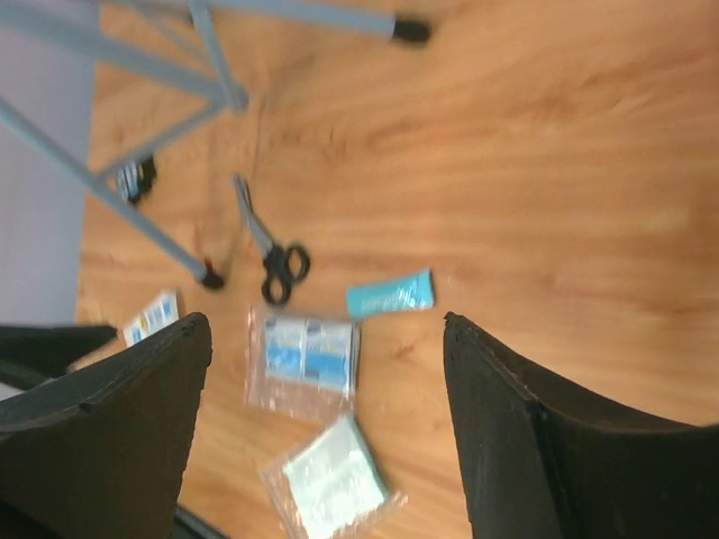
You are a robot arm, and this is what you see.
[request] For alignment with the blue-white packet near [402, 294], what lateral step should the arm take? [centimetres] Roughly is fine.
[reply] Right by 5 cm
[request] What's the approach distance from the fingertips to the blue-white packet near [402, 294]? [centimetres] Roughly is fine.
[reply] 12 cm
